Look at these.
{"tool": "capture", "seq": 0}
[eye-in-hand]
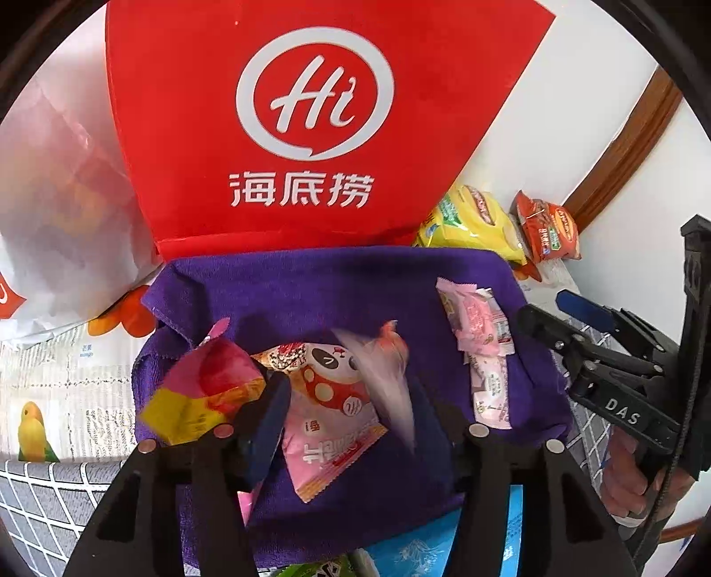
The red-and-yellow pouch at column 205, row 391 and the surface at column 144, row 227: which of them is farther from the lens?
The surface at column 144, row 227.
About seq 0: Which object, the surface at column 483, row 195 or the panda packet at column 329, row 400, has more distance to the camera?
The surface at column 483, row 195.
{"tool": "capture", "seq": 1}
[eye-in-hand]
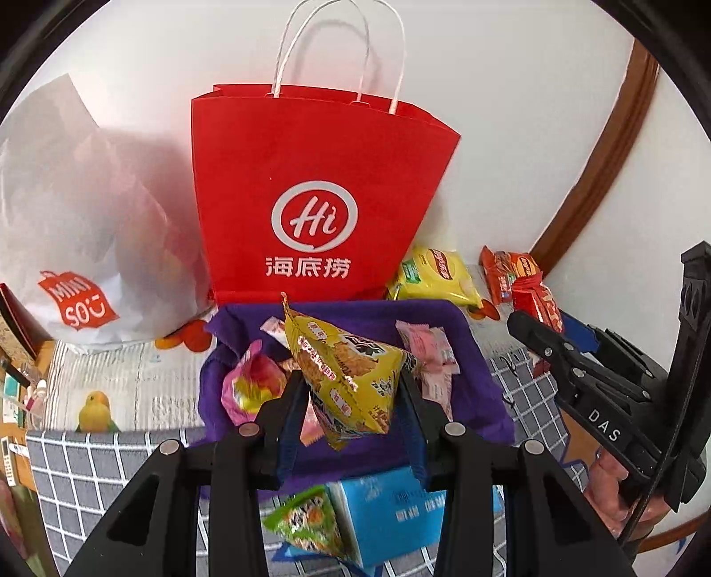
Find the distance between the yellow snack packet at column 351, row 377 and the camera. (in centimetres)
9.4 centimetres.
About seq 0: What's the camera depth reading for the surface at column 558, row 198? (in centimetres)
40.6 centimetres.
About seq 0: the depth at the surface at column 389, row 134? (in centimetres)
13.8 centimetres.
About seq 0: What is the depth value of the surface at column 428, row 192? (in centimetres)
18.6 centimetres.
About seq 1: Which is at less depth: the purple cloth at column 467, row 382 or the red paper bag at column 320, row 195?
The red paper bag.
